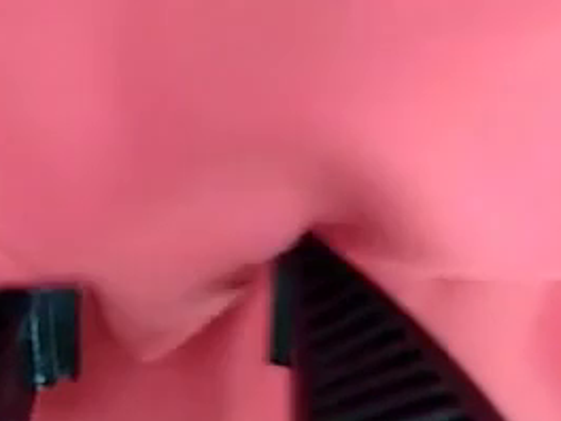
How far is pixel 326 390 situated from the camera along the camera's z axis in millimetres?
101

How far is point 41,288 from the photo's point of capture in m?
0.12

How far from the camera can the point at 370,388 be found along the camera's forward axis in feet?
0.33

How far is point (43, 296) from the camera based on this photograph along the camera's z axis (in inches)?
4.73
